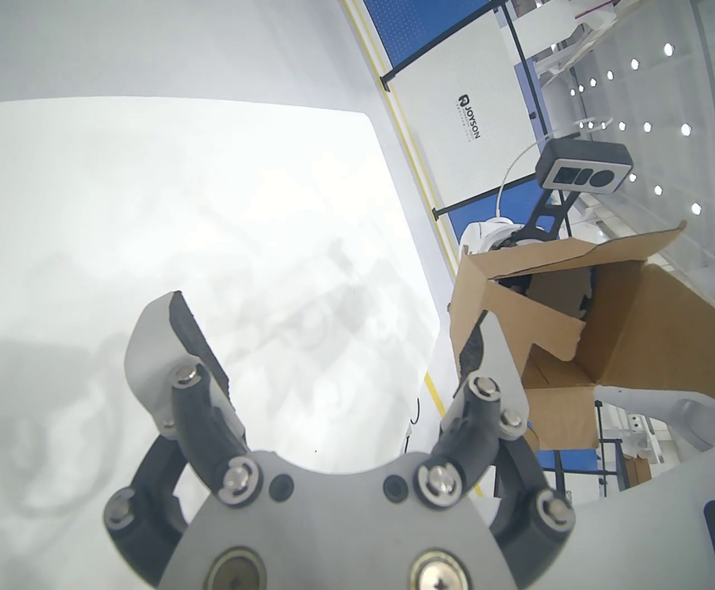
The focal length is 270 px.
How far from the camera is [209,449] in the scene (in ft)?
0.217

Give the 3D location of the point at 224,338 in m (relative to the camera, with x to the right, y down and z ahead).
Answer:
(-0.111, 0.037, 0.254)

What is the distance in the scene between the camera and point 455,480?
0.056m

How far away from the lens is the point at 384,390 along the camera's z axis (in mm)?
475

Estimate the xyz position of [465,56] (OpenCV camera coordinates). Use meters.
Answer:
(1.070, -2.099, 2.164)

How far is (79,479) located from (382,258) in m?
0.508

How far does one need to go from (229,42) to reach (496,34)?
2.205 meters

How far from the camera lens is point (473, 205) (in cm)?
272.3

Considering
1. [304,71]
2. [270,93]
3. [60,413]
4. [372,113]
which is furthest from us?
[372,113]

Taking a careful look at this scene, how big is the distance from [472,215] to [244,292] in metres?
3.030

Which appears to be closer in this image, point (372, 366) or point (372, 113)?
point (372, 366)

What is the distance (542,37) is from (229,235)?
15.438 feet

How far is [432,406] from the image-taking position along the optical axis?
2022mm

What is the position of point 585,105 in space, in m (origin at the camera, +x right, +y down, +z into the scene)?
(4.208, -3.338, 4.187)

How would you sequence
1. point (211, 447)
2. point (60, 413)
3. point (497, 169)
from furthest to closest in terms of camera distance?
1. point (497, 169)
2. point (60, 413)
3. point (211, 447)

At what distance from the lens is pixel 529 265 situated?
0.145 m

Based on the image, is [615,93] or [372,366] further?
[615,93]

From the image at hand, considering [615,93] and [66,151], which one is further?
[615,93]

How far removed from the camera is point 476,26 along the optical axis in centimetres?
202.3

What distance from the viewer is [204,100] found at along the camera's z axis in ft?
0.906

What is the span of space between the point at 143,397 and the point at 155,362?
0.41 inches

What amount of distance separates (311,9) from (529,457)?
272.1cm

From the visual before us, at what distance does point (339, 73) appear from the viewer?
6.245 ft
